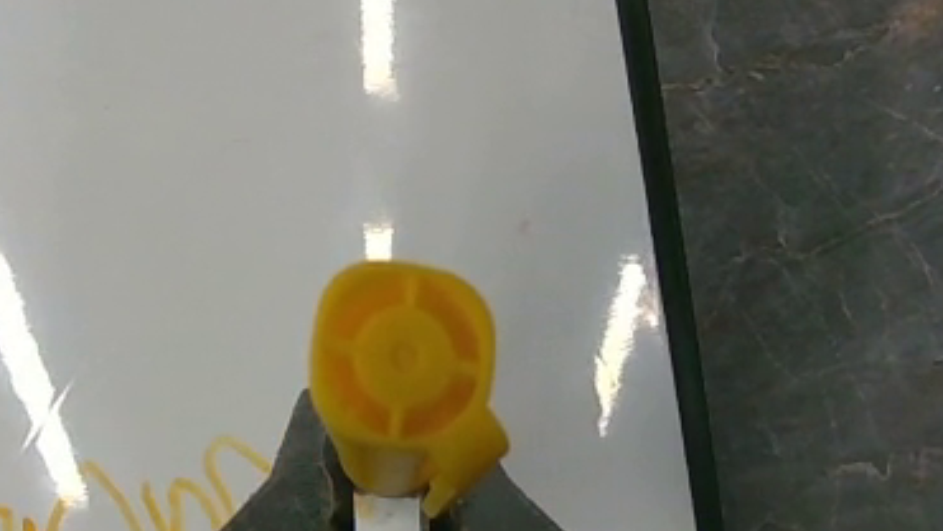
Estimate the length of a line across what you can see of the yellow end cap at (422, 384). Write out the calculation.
Actual size ~ 1.4 cm
Opposite edges: (315, 399), (491, 376)
Size in pixels = sqrt((491 - 315)**2 + (399 - 376)**2) = 177 px
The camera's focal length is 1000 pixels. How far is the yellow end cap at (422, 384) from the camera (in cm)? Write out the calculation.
Distance from the camera = focal length * actual size / size in pixels = 1000 * 1.4 / 177 = 7.9 cm
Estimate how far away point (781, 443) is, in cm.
27.7
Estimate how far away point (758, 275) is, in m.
0.292
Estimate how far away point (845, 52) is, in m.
0.304
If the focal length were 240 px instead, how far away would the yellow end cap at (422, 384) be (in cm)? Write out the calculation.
Distance from the camera = focal length * actual size / size in pixels = 240 * 1.4 / 177 = 1.9 cm
